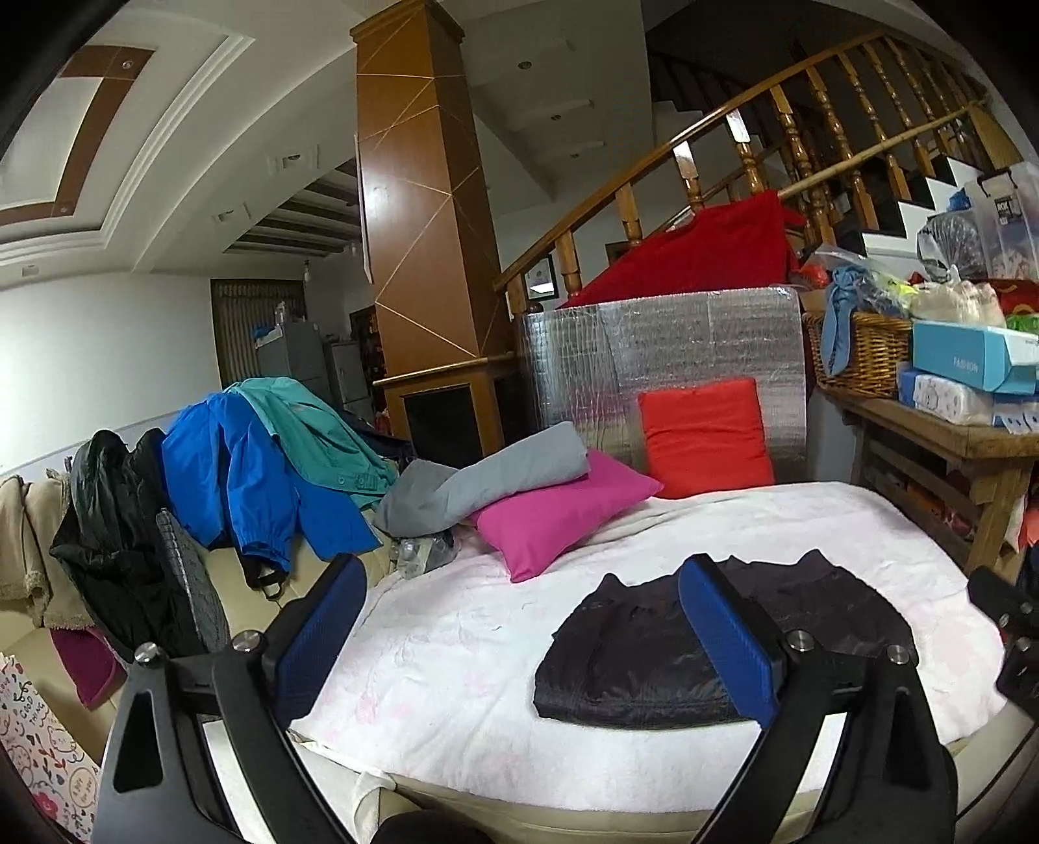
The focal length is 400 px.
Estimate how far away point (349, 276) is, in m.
4.735
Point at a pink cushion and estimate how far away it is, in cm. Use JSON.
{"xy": [536, 526], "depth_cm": 80.8}
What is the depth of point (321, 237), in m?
3.795
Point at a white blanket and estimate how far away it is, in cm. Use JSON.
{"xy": [427, 696], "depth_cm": 49.7}
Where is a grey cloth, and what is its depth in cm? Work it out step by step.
Position in the image: (430, 496)
Endpoints: (374, 517), (579, 437)
Apparent size = sqrt((579 - 374)^2 + (517 - 437)^2) = 220 px
Actual size ≈ 54.1 cm
Depth = focal length * actual size / apparent size = 400 * 54.1 / 220 = 98.4 cm
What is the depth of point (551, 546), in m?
0.801
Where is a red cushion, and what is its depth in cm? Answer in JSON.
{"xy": [705, 435], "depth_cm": 112.4}
